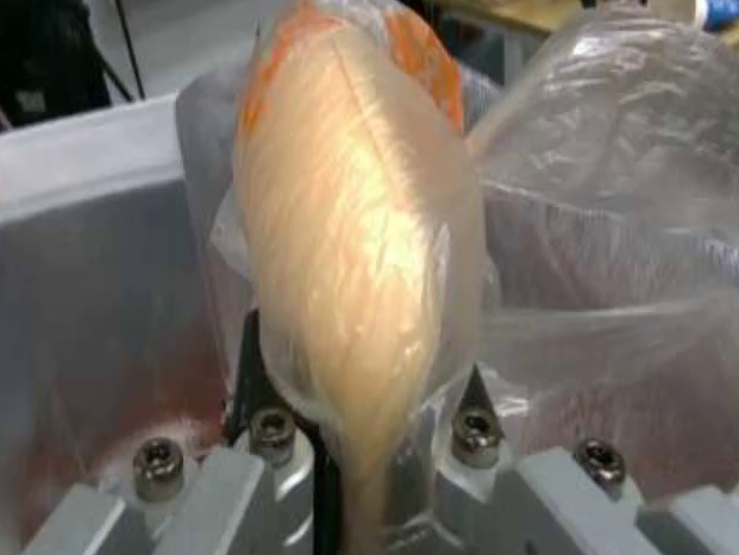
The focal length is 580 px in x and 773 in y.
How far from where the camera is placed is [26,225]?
261 mm

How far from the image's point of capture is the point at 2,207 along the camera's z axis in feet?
0.84

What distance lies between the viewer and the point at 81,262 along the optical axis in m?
0.28

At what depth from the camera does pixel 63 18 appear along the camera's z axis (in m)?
1.61

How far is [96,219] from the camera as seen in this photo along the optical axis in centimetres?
27.8

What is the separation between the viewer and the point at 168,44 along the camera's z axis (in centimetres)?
241.8

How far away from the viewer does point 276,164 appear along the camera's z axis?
0.376ft
